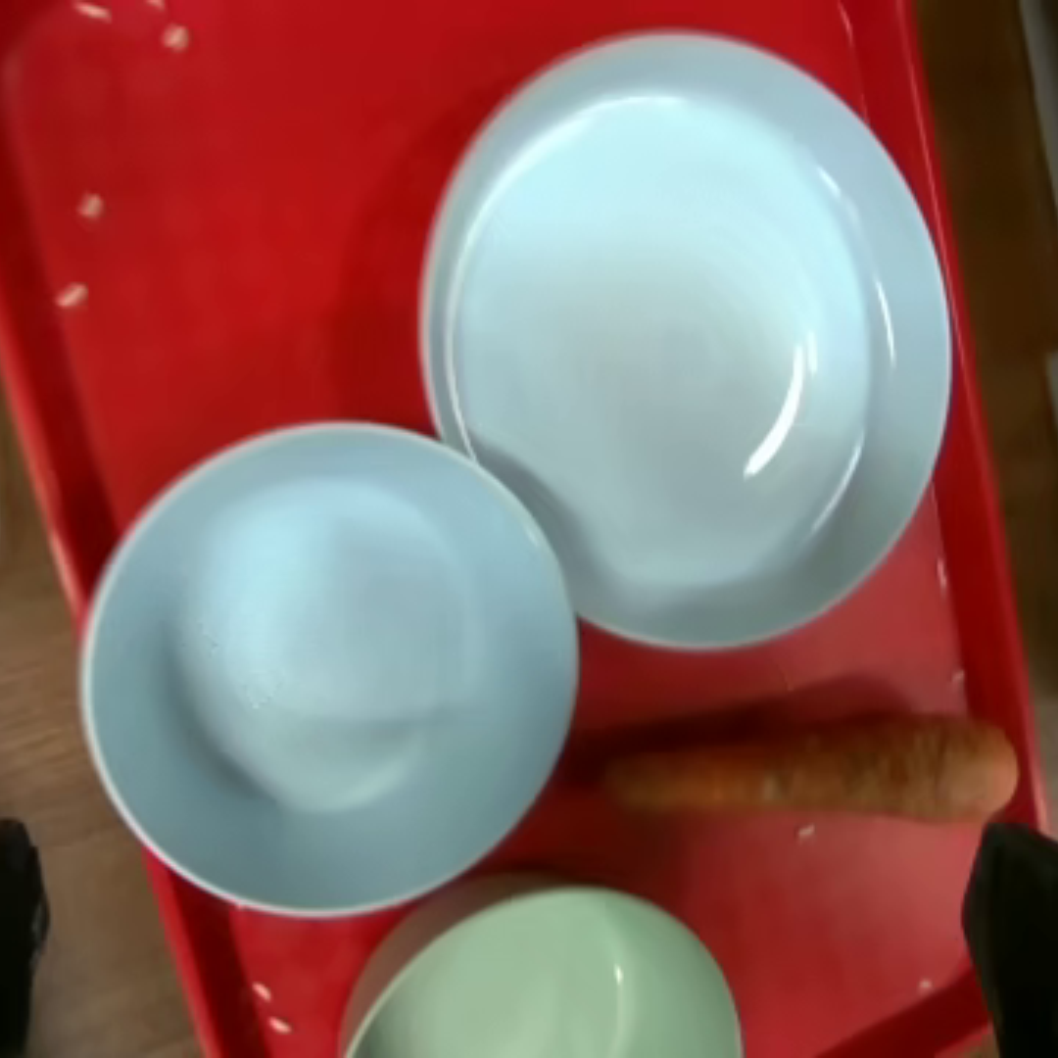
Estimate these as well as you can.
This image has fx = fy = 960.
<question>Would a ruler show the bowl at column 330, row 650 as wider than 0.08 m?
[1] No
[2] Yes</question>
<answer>[2]</answer>
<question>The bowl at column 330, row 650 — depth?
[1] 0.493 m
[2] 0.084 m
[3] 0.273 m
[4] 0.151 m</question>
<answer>[3]</answer>
